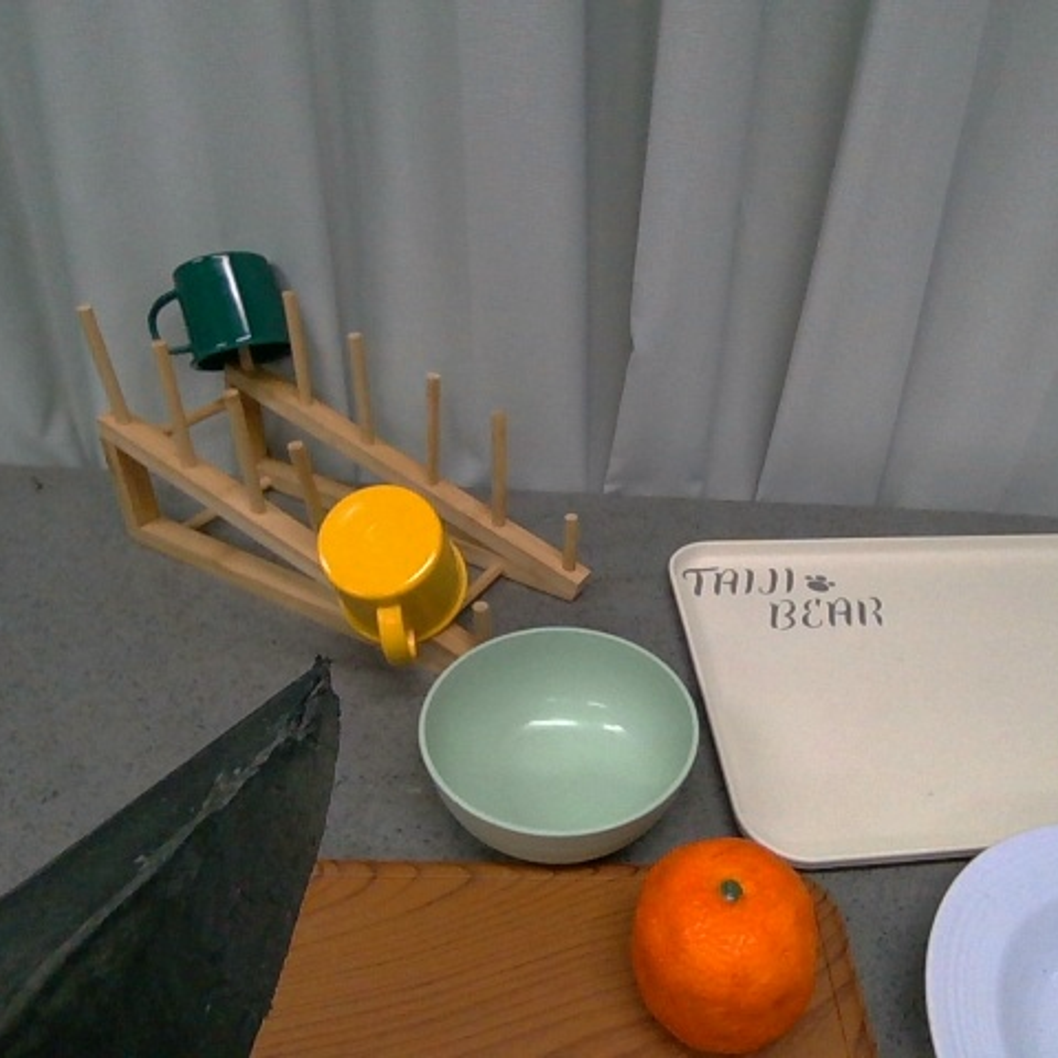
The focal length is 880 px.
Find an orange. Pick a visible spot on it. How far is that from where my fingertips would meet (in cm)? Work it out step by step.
Where the fingertips would meet: pixel (705, 703), depth: about 10.2 cm
Orange: pixel (728, 942), depth: about 31.5 cm
Ahead = object depth - fingertip depth = 31.5 - 10.2 = 21.3 cm
Right of the fingertips: about 3.0 cm
Down from the fingertips: about 12.5 cm
Straight-line distance = sqrt(ahead^2 + right^2 + down^2) = sqrt(21.3^2 + 3.0^2 + 12.5^2) = 24.9 cm
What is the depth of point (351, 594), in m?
0.455
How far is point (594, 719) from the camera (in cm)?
48.4
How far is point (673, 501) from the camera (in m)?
0.727
